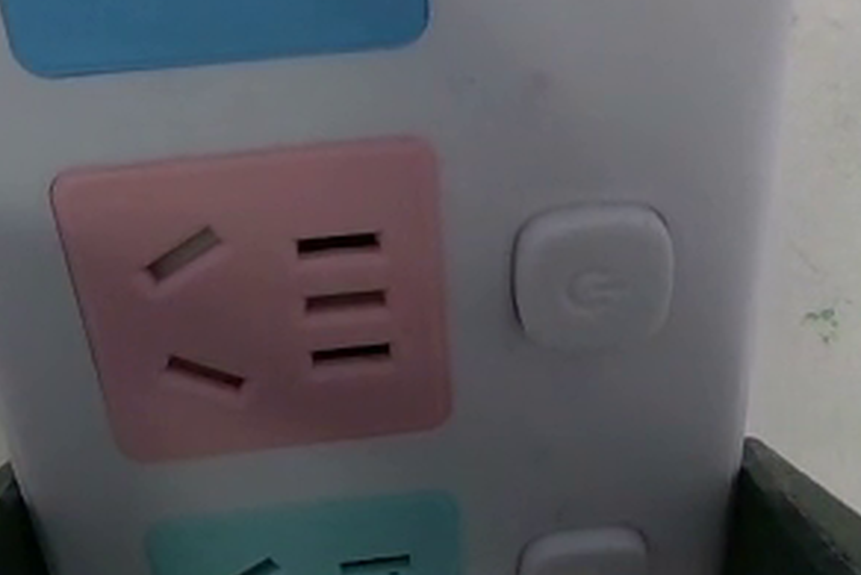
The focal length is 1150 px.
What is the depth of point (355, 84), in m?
0.095
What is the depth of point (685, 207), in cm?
10.6
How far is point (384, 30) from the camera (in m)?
0.093
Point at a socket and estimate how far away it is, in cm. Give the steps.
Location: (258, 290)
Opposite edges: (83, 319), (444, 282)
Size in the image = √((444 − 83)² + (319 − 282)²) = 363 px
Physical size ≈ 3.3 cm
Depth = focal length × physical size / size in the image = 1150 × 3.3 / 363 = 10.5 cm
